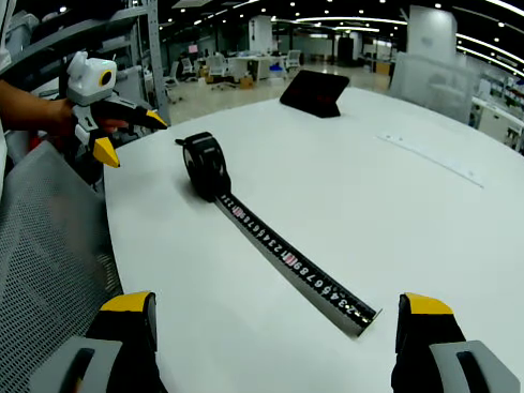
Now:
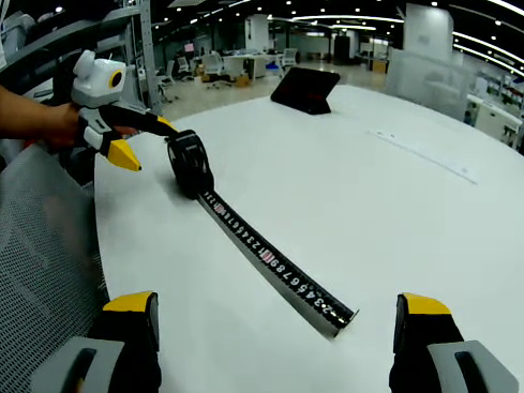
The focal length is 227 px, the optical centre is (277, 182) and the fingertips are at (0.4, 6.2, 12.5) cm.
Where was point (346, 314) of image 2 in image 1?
[369, 313]
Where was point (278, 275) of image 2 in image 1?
[301, 278]
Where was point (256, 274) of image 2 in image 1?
[277, 276]
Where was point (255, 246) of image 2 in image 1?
[277, 249]
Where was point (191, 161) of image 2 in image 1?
[209, 163]
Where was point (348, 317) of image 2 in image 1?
[370, 317]
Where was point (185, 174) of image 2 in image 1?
[201, 176]
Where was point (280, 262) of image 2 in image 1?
[303, 265]
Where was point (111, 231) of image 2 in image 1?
[125, 234]
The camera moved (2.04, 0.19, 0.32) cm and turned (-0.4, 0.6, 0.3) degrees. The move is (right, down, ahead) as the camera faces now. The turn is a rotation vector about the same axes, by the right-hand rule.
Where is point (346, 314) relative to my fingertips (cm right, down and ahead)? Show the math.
In image 1: (369, 313)
Lens distortion: too large to triangulate
Depth by eye ~ 16.1 cm
Right of the camera ~ 5.8 cm
Down from the camera ~ 11.0 cm
Offset = (right, down, depth) - fingertips = (5.8, 11.0, 16.1) - (0.4, 6.2, 12.5) = (5.4, 4.8, 3.6) cm
If I closed now, would that point be between the fingertips? no
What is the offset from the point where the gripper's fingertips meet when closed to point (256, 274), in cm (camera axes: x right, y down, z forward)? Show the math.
In image 1: (277, 276)
Lens distortion: too large to triangulate
Depth by eye ~ 21.4 cm
Right of the camera ~ -2.1 cm
Down from the camera ~ 9.2 cm
Offset = (right, down, depth) - fingertips = (-2.1, 9.2, 21.4) - (0.4, 6.2, 12.5) = (-2.5, 3.0, 8.9) cm
If I closed now, would that point be between the fingertips? no
